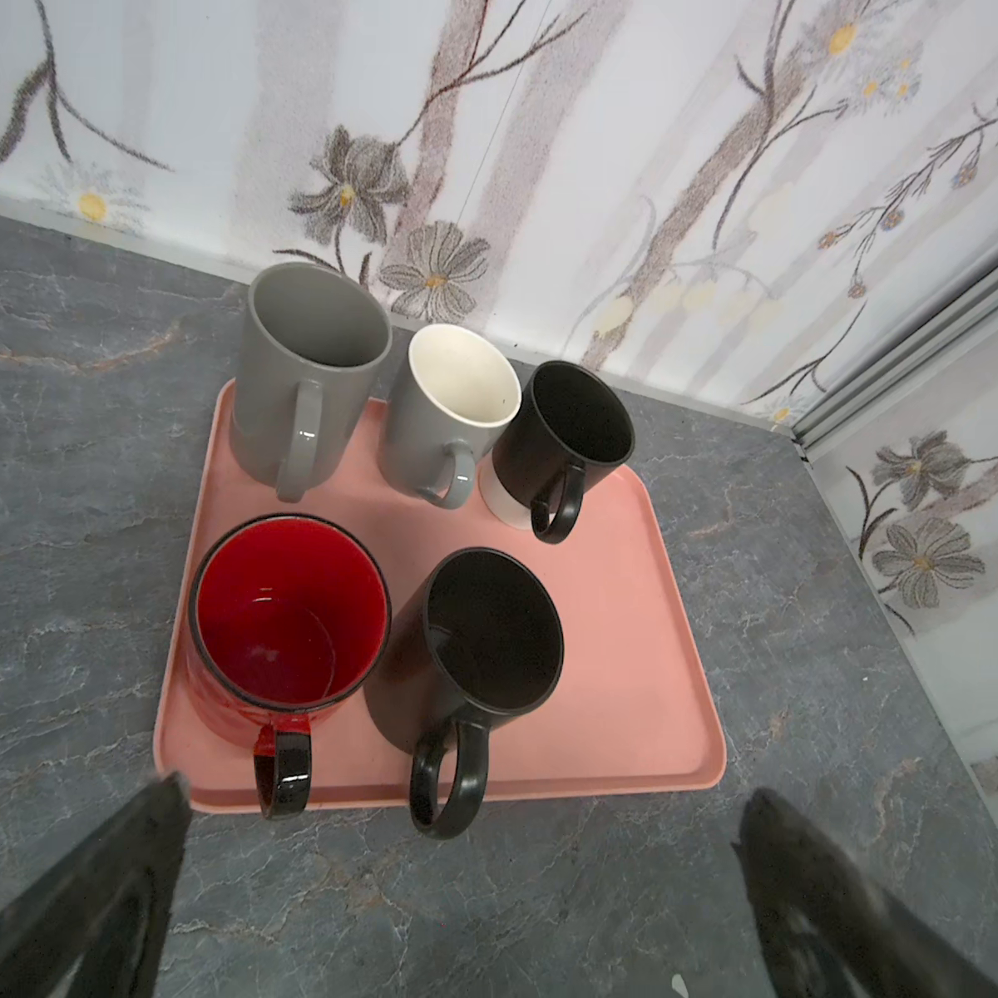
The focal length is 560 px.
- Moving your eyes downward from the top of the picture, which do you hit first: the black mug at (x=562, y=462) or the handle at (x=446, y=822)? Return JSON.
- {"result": "the black mug"}
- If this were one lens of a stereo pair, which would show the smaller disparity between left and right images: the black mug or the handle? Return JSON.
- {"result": "the black mug"}
